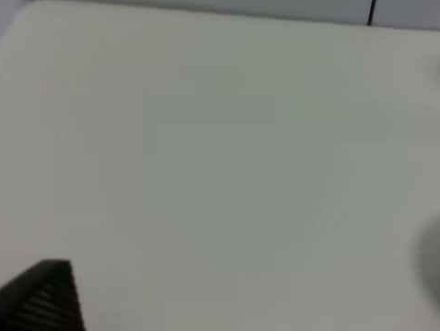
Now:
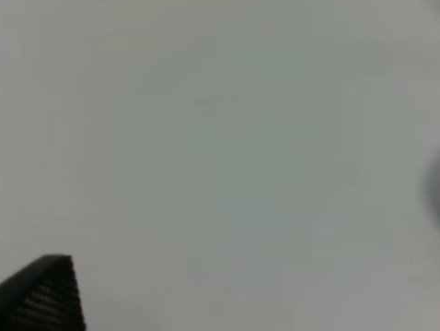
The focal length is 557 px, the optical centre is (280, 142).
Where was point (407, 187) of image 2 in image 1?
[396, 254]
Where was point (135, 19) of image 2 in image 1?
[146, 67]
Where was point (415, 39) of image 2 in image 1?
[414, 106]
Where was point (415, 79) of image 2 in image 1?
[412, 146]
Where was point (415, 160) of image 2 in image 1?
[406, 228]
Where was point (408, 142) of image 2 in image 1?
[400, 208]
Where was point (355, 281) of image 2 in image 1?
out of view
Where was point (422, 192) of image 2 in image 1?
[411, 260]
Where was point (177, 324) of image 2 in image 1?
out of view
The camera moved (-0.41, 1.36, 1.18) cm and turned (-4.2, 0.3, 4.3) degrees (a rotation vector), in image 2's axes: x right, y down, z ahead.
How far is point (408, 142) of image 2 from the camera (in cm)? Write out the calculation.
In image 1: (400, 208)
Lens distortion: small
Corrected for the turn = (400, 208) rotated by (4.2, -0.3, -4.3) degrees = (399, 158)
Disparity in y = 158 − 142 = 16 px
Pixels from centre = 158 − 142 = 16 px
Depth = (focal length × move down − pixels from centre × move ahead) ÷ disparity = (557 × 1.36 − 16 × 1.18) ÷ 16 = (757.52 − 18.88) ÷ 16 = 738.64 ÷ 16 = 46.2 cm
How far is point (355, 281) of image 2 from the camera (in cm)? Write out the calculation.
In image 1: out of view, so can't triangulate
Depth ≈ 38.7 cm
